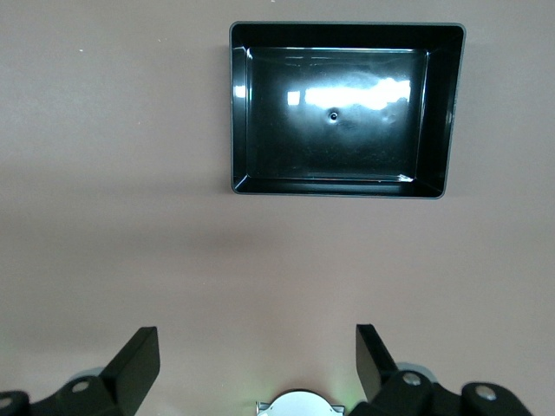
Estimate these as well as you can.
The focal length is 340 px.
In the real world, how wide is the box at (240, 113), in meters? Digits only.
0.333
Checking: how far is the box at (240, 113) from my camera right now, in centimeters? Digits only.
54.9
